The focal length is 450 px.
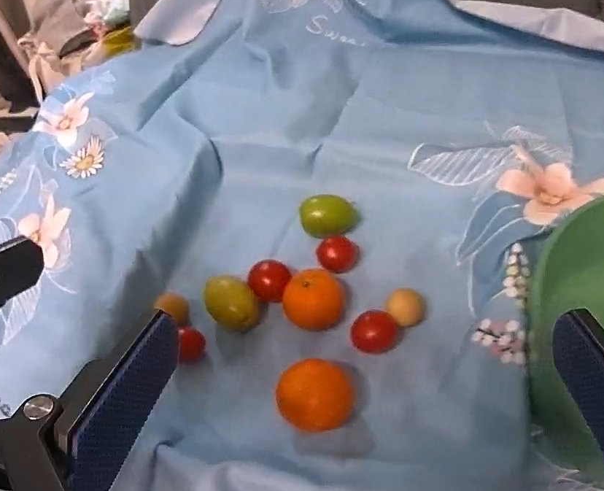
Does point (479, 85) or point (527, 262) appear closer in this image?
point (527, 262)

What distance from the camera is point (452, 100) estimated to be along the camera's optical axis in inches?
17.76

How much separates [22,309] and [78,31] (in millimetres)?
550

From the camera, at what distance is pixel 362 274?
0.33 m

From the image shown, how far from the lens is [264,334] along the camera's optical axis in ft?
1.02

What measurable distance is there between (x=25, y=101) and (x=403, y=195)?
1.41 metres

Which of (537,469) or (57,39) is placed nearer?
(537,469)

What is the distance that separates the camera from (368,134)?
1.337 ft

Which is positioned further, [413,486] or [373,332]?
[373,332]

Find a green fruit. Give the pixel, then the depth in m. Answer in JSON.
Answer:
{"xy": [324, 212], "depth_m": 0.343}

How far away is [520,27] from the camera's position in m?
0.48

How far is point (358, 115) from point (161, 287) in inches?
10.01

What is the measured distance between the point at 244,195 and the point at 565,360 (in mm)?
335

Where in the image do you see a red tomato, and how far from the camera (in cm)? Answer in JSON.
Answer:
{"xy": [270, 278], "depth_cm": 31.6}

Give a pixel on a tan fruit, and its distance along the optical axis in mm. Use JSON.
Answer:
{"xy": [405, 305], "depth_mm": 287}

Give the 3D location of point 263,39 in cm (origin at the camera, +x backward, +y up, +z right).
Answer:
(-55.4, 27.1, -5.7)

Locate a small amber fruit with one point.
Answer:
(171,305)

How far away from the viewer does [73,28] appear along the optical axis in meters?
0.66

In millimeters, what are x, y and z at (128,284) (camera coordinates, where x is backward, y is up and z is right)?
(-318, -32, -130)

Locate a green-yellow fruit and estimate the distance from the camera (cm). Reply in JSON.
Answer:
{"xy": [228, 300], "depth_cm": 30.1}

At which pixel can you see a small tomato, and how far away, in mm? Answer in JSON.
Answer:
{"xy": [336, 254], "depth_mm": 326}

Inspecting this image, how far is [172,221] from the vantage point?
0.36 m

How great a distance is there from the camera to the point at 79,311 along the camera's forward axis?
0.34m
